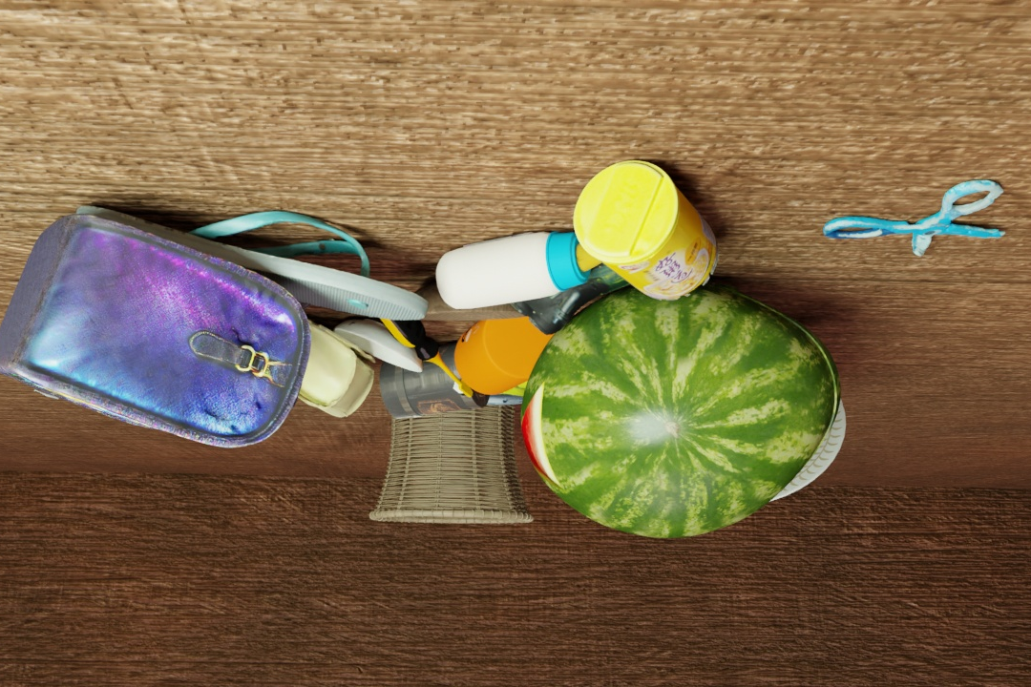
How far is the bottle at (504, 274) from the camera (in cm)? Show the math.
Edges: (440, 295), (588, 268)
Real span ≈ 11.6 cm
Span in pixels = sqrt((588 - 440)^2 + (295 - 268)^2) = 150 px
Focal length ≈ 880 px
Distance from the camera = focal length * real span / span in pixels = 880 * 11.6 / 150 = 68.1 cm
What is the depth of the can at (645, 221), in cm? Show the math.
Edges: (597, 173), (691, 292)
Real span ≈ 10.0 cm
Span in pixels = sqrt((691 - 597)^2 + (292 - 173)^2) = 152 px
Distance from the camera = focal length * real span / span in pixels = 880 * 10.0 / 152 = 57.9 cm
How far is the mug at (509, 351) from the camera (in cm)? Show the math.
Edges: (457, 342), (548, 342)
Real span ≈ 9.3 cm
Span in pixels = 548 - 457 = 91 px
Distance from the camera = focal length * real span / span in pixels = 880 * 9.3 / 91 = 89.9 cm
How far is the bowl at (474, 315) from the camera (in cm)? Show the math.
Edges: (421, 286), (520, 316)
Real span ≈ 9.2 cm
Span in pixels = sqrt((520 - 421)^2 + (316 - 286)^2) = 103 px
Distance from the camera = focal length * real span / span in pixels = 880 * 9.2 / 103 = 78.6 cm
